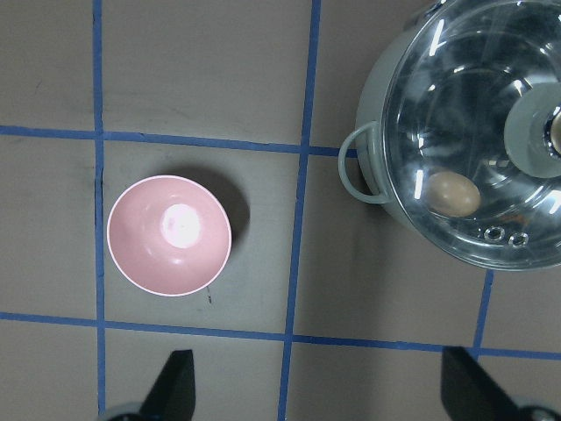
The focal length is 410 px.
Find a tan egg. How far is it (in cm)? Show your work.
Location: (452, 195)
Edges: (426, 186), (479, 204)
Apparent size = √((479 − 426)² + (204 − 186)²) = 56 px
Real size ≈ 5.4 cm
Distance = focal length × real size ÷ apparent size = 410 × 5.4 ÷ 56 = 39.5 cm
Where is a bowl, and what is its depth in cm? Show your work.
Location: (168, 225)
Edges: (169, 175), (169, 296)
Apparent size = 296 − 175 = 121 px
Real size ≈ 13.2 cm
Distance = focal length × real size ÷ apparent size = 410 × 13.2 ÷ 121 = 44.7 cm
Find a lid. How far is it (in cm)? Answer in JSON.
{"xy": [472, 124], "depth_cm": 41.1}
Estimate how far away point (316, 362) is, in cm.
52.0
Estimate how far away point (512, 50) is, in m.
0.378
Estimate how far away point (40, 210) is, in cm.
48.8
